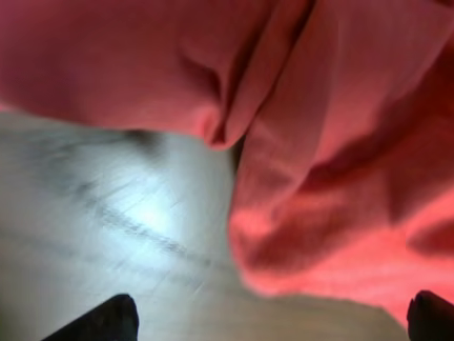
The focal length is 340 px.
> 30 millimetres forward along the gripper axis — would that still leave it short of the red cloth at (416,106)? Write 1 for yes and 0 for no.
1
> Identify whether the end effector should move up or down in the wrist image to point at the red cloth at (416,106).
Up.
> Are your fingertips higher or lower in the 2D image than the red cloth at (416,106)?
Lower.
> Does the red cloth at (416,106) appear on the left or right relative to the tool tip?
Right.
